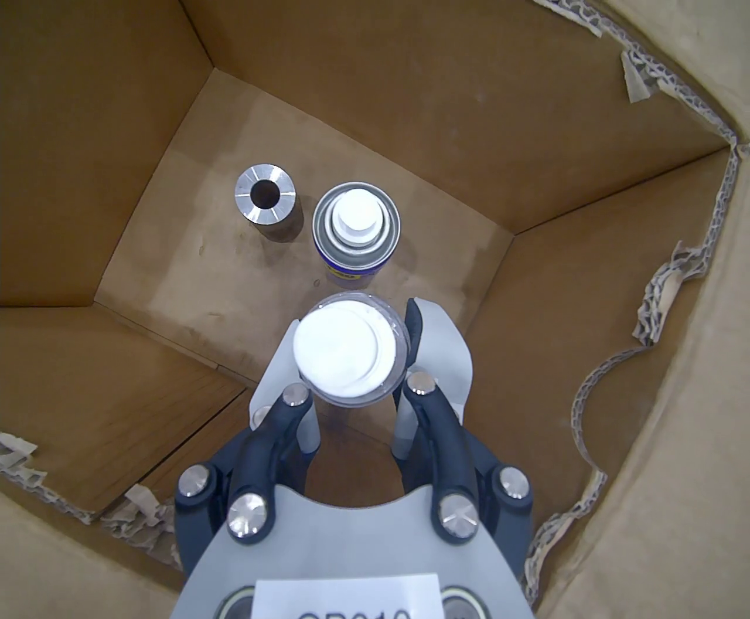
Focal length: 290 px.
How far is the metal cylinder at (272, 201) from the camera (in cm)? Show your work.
Actual size ≈ 3.7 cm
Edges: (251, 223), (291, 182)
Apparent size = √((291 − 251)² + (223 − 182)²) = 57 px
Distance from the camera = focal length × actual size ÷ apparent size = 290 × 3.7 ÷ 57 = 18.8 cm
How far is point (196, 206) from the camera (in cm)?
22.6
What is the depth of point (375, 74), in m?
0.155
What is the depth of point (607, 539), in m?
0.092
